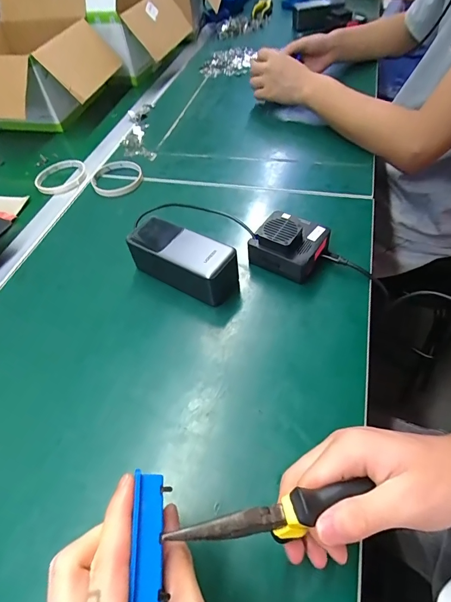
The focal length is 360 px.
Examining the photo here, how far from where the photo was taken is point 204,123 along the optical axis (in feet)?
2.12

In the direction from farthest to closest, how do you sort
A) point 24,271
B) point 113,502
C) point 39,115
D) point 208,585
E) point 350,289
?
point 39,115 > point 24,271 > point 350,289 > point 208,585 > point 113,502

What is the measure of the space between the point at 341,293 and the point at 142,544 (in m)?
0.31

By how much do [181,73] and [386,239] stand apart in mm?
587

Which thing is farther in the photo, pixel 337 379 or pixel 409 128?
pixel 409 128

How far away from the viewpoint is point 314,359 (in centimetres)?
36.1

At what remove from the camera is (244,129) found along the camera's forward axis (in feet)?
2.06

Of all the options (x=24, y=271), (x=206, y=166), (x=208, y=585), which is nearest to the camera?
(x=208, y=585)

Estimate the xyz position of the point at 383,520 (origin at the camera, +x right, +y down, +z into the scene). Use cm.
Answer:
(8.8, 12.2, 20.0)

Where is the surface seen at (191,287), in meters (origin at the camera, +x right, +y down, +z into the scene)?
(-0.038, -0.016, 0.405)

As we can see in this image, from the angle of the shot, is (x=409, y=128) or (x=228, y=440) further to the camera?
(x=409, y=128)

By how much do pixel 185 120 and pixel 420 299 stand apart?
0.68m

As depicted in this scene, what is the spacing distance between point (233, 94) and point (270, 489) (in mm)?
685

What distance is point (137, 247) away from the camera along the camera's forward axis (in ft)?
1.38

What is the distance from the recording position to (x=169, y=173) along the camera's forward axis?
22.87 inches

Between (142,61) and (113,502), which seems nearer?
(113,502)

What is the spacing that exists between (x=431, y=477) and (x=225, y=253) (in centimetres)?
27.0

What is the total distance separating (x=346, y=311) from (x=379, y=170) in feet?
1.38

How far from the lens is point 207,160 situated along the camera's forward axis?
59.8 centimetres

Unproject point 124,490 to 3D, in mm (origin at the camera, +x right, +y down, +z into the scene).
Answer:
(-55, 103, 196)

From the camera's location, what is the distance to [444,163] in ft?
1.81

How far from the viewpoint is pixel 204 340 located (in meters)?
0.38

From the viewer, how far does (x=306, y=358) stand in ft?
1.19
